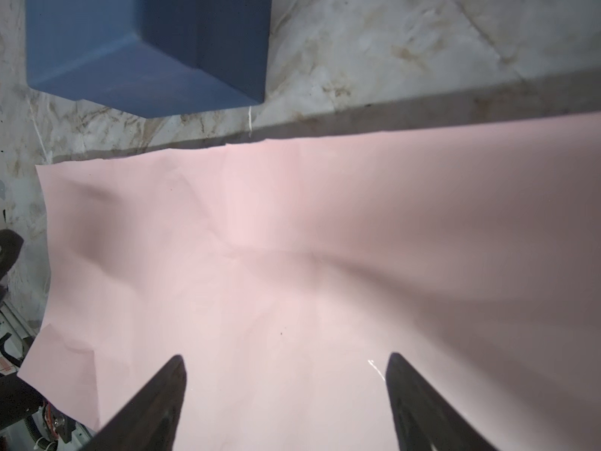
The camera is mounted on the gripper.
Q1. At which pixel can you see the box, and how far away, in centimetres?
A1. (149, 50), 9.4cm

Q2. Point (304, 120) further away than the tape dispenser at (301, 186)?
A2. Tape dispenser not visible

